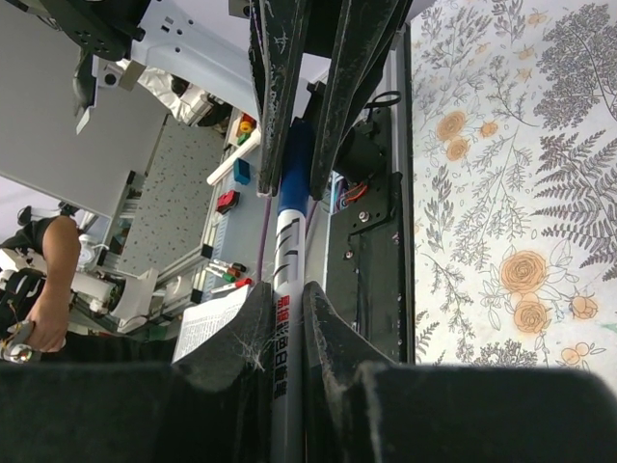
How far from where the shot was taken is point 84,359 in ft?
3.289

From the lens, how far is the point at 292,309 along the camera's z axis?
4.49 inches

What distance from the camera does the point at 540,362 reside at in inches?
13.14

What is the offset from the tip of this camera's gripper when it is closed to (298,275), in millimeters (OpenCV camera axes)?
(4, -6, -14)

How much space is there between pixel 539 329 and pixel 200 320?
2.037ft

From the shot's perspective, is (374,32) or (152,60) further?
(152,60)

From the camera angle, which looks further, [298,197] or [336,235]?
[336,235]

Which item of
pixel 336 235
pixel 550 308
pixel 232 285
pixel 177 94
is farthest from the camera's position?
pixel 177 94

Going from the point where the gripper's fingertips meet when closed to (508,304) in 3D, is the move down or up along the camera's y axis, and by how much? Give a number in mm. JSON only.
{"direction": "down", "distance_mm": 44}

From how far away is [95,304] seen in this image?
40.39 inches

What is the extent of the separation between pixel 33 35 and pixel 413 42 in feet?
7.844

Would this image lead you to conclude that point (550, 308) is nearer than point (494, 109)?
Yes

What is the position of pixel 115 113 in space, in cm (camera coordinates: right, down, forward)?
(-112.0, -68.4, 236.4)

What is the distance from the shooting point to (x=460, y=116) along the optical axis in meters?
0.508

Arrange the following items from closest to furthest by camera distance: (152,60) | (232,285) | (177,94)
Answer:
(152,60), (232,285), (177,94)

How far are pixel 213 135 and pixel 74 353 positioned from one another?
1.921m

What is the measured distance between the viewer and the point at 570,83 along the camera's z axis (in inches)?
16.21

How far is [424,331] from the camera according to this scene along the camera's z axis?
0.425 metres

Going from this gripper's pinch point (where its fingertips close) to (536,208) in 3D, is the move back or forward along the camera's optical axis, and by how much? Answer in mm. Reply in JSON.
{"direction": "forward", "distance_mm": 239}

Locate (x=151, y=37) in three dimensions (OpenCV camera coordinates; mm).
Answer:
(-162, -201, 423)

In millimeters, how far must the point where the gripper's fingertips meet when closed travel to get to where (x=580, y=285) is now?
289

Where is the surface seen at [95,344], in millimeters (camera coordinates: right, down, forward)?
(-548, 292, 1042)

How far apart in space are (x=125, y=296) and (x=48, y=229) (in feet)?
0.780

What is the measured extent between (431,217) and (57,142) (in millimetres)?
2264

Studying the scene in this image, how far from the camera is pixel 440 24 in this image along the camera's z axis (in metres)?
0.611

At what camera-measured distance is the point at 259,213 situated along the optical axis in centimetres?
81.0

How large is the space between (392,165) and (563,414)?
0.549 meters
